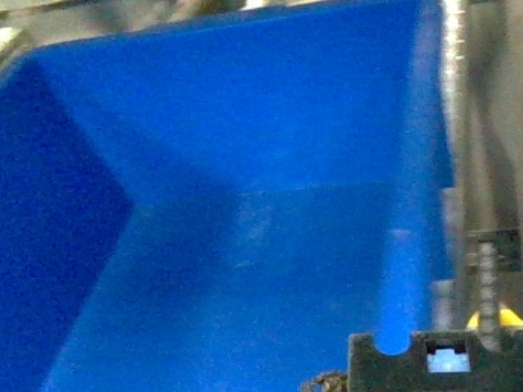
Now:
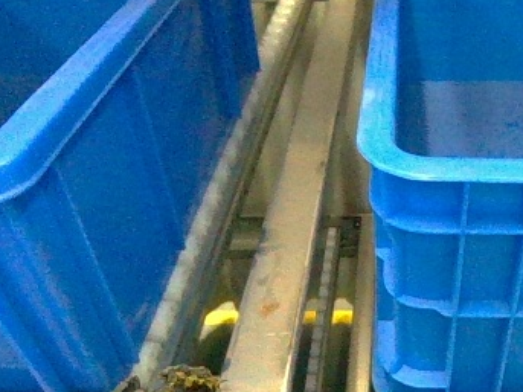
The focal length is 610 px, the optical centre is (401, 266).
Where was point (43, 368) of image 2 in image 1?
out of view
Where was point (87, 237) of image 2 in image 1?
out of view
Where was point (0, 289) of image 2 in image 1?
out of view
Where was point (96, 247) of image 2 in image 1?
out of view
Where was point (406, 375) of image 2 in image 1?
out of view
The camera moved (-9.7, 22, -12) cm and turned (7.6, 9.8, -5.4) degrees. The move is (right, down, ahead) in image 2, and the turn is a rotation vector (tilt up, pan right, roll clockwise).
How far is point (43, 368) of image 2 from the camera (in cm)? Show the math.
Same point in image 1: out of view, so can't triangulate
Estimated depth ≈ 30.7 cm
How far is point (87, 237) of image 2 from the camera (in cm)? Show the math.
Same point in image 1: out of view, so can't triangulate
Estimated depth ≈ 30.1 cm
